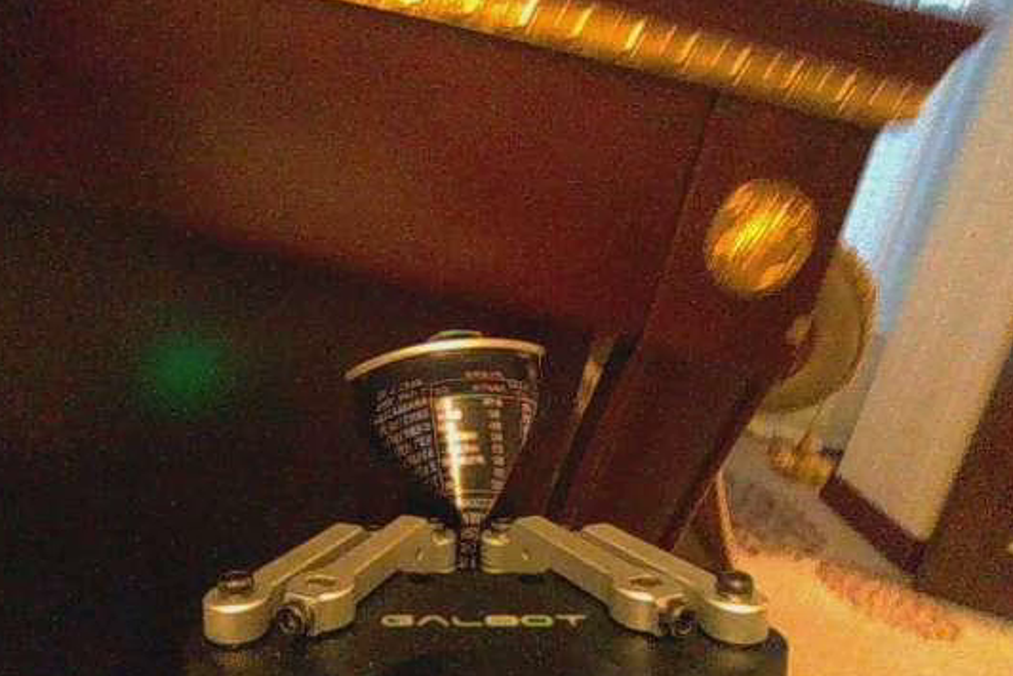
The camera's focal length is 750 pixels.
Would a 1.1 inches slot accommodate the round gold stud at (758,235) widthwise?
No
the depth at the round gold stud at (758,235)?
That's 32 centimeters.
